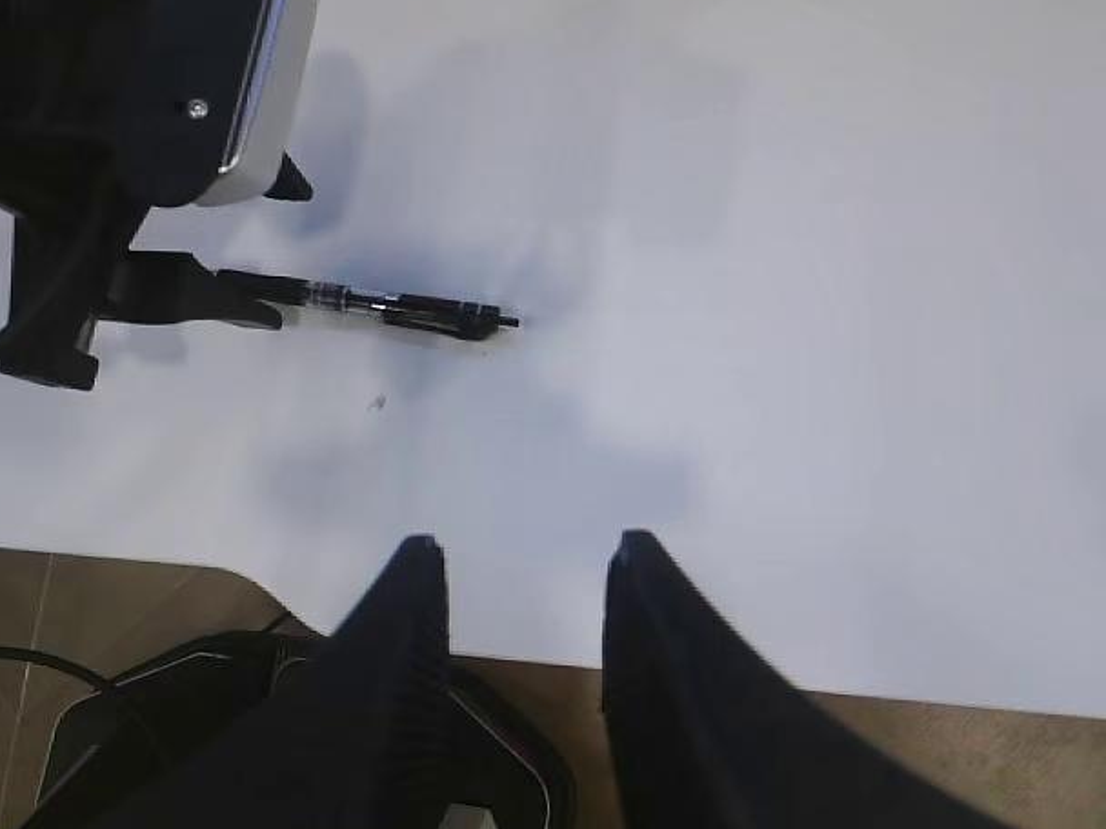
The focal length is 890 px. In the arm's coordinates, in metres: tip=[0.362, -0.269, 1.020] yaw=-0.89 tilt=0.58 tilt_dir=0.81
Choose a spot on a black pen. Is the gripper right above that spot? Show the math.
Black pen: at (464, 320)
Spot straight below the gripper: (559, 521)
Gap right in the picture ≈ -0.038 m
Gap up in the picture ≈ 0.083 m
Picture right, in the arm's axes = (cos(yaw), sin(yaw)) = (cos(-0.89), sin(-0.89)) = (0.629, -0.777)
Picture up, in the arm's axes = (-sin(yaw), cos(yaw)) = (0.777, 0.629)
Move = gap right × picture right + gap up × picture up = -0.038 × (0.629, -0.777) + 0.083 × (0.777, 0.629) = (0.041, 0.082) m
New position = tip + move = (0.362, -0.269) + (0.041, 0.082) = (0.403, -0.187) m
Distance to move = √(0.041² + 0.082²) = 0.092 m
Lined up (within 0.02 m)? 0.092 ≥ 0.02, so no
